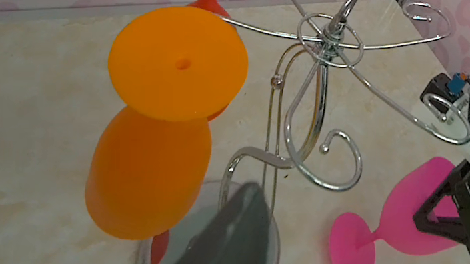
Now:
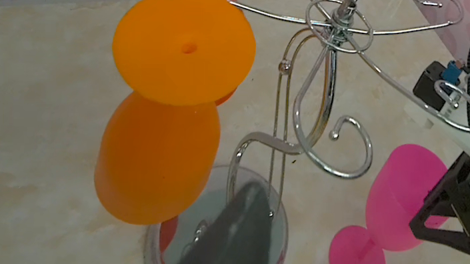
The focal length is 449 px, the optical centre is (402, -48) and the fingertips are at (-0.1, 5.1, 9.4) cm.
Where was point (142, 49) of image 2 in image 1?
[136, 66]
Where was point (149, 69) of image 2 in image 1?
[143, 84]
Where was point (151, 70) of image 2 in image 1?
[145, 86]
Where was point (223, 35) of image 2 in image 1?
[216, 51]
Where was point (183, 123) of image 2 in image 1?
[175, 138]
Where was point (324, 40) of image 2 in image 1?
[315, 55]
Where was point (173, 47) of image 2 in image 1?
[167, 63]
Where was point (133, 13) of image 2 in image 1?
[128, 30]
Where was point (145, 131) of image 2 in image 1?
[137, 146]
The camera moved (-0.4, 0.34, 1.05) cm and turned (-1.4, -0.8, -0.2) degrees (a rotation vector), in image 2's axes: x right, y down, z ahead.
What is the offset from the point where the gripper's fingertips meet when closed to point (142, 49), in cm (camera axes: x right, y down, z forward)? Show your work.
Match in image 1: (136, 66)
Lens distortion: small
Corrected for the turn = (136, 66) rotated by (1.4, 0.8, 0.2) degrees = (146, 53)
Disparity in x = 146 - 142 = 4 px, too small to triangulate
Depth by eye ~ 24.7 cm
Right of the camera ~ -14.3 cm
Down from the camera ~ 5.0 cm
From the fingertips = (right, down, depth) - fingertips = (-14.3, 5.0, 24.7) - (-0.1, 5.1, 9.4) = (-14.2, -0.1, 15.3) cm
Would closing now pinch that exact spot? no
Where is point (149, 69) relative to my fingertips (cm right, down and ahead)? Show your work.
Match in image 1: (143, 84)
Lens distortion: small
Corrected for the turn = (143, 84) rotated by (1.4, 0.8, 0.2) degrees = (153, 70)
Disparity in x = 153 - 149 = 4 px, too small to triangulate
Depth by eye ~ 24.2 cm
Right of the camera ~ -13.6 cm
Down from the camera ~ 5.9 cm
From the fingertips = (right, down, depth) - fingertips = (-13.6, 5.9, 24.2) - (-0.1, 5.1, 9.4) = (-13.5, 0.8, 14.8) cm
Would closing now pinch that exact spot? no
